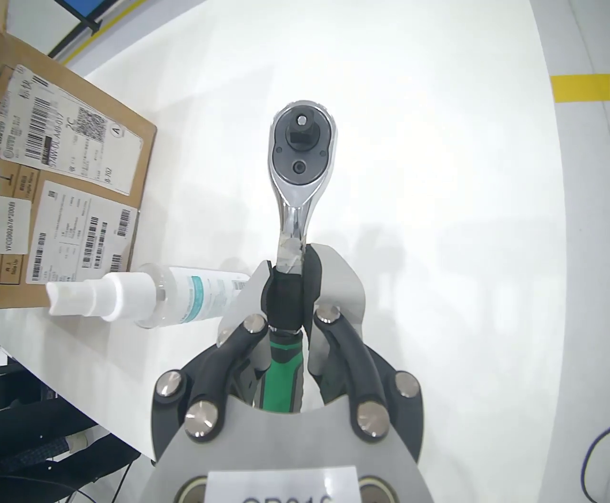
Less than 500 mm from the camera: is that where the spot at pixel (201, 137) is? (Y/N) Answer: Y.
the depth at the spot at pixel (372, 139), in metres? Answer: About 0.186 m.
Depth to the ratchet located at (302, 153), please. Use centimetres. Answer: About 10.0 cm.
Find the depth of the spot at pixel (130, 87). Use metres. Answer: About 0.336 m.
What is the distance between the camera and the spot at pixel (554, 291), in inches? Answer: About 5.1 in.
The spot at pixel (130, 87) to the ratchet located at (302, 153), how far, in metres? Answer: About 0.415 m.
